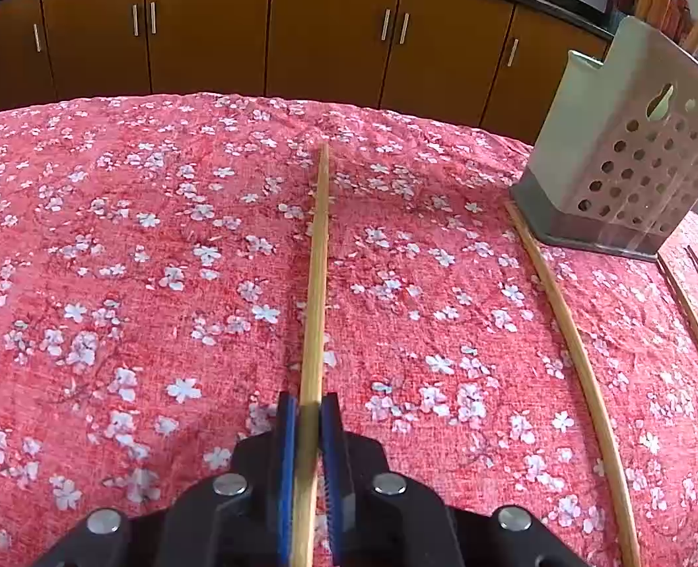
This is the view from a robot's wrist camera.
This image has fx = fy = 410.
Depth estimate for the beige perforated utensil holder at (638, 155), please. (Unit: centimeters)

18 centimeters.

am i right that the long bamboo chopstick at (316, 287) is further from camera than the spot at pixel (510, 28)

No.

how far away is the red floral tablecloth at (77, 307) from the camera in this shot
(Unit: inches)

5 inches.

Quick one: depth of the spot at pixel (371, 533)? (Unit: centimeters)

6 centimeters.

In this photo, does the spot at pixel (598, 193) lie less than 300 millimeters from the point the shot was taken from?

Yes.

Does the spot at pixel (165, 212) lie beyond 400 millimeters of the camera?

No.

